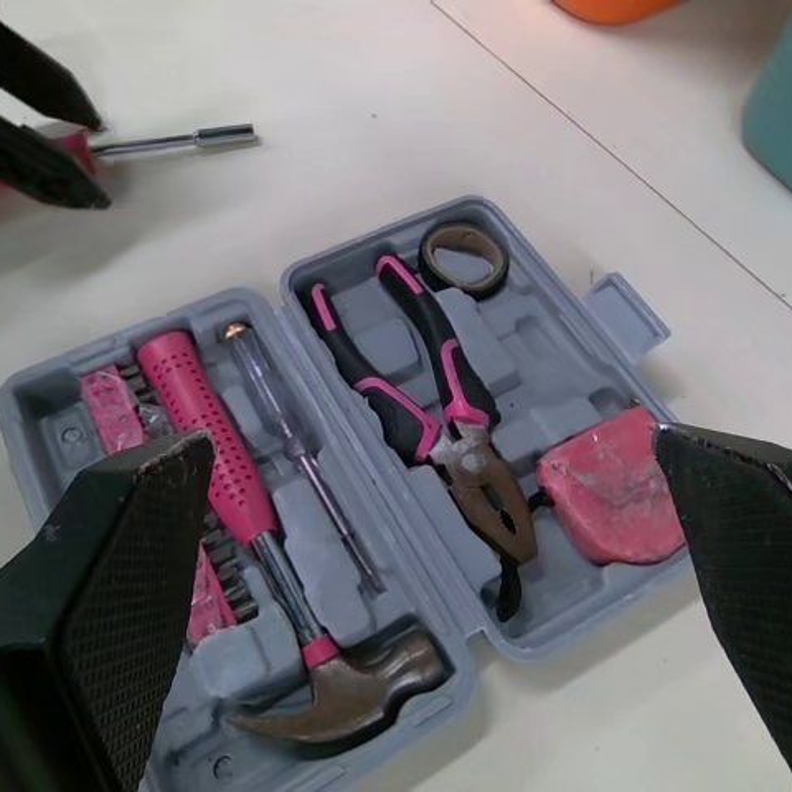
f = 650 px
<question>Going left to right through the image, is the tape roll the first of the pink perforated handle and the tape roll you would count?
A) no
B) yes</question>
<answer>A</answer>
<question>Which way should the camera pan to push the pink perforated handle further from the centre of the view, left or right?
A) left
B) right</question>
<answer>B</answer>
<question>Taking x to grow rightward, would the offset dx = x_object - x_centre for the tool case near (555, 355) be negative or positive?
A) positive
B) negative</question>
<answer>A</answer>
